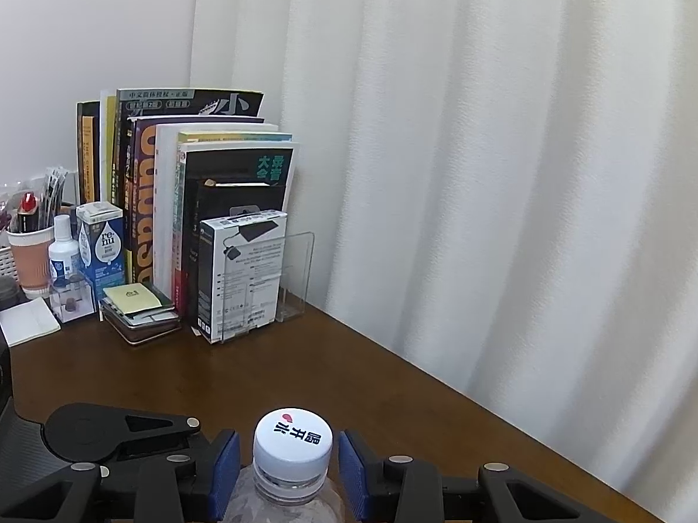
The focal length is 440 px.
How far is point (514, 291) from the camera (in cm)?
45.2
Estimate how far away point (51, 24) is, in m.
0.54
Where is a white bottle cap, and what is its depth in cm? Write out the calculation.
Position in the image: (290, 438)
Endpoints: (253, 448), (329, 459)
Span in the image = √((329 - 253)² + (459 - 448)²) = 77 px
True span ≈ 2.7 cm
Depth = focal length · true span / span in the image = 440 · 2.7 / 77 = 15.4 cm
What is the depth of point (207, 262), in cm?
47.9
